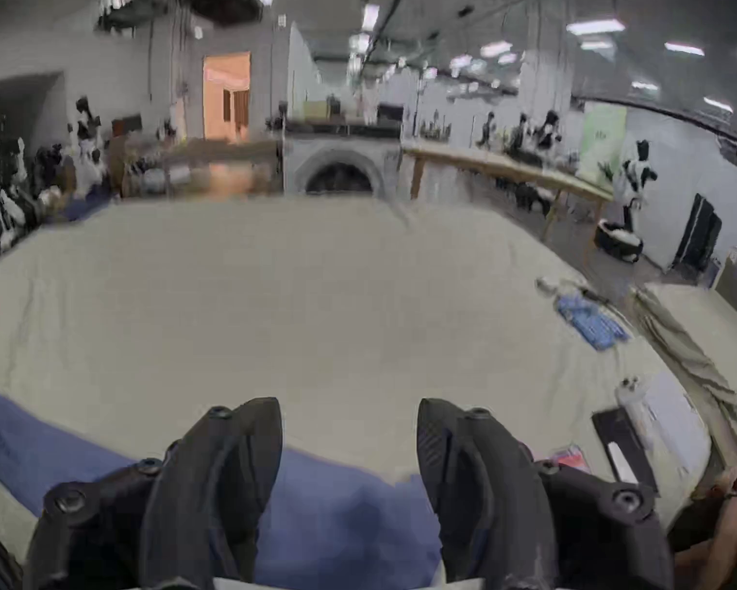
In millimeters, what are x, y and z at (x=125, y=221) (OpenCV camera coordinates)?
(-813, -239, 660)

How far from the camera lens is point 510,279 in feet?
1.847

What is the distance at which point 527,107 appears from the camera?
4580 millimetres

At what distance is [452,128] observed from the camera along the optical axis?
645.5cm

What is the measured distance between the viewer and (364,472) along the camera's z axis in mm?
228

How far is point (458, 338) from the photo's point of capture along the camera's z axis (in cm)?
39.8

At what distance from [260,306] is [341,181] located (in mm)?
1112

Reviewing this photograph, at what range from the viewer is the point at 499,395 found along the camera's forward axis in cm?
31.7

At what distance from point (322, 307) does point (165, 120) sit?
4054 mm

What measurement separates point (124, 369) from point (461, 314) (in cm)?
51.4

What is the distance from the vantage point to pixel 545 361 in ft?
1.211

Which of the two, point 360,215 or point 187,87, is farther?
point 187,87

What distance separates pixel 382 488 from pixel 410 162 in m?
1.418

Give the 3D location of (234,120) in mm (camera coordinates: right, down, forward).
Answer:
(-2976, -3930, 4909)

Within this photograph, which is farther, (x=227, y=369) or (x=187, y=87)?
(x=187, y=87)

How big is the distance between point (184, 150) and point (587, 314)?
185.7cm

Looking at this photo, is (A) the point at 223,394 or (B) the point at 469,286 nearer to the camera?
(A) the point at 223,394

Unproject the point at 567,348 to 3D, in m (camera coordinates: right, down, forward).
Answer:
(0.343, 0.096, 0.395)

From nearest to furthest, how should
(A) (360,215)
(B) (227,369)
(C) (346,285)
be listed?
(B) (227,369) → (C) (346,285) → (A) (360,215)

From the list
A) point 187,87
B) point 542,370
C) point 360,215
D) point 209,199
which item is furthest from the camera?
point 187,87

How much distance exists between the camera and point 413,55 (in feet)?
18.080

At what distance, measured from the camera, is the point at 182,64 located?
11.442ft

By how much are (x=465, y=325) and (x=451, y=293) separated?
8.6 centimetres
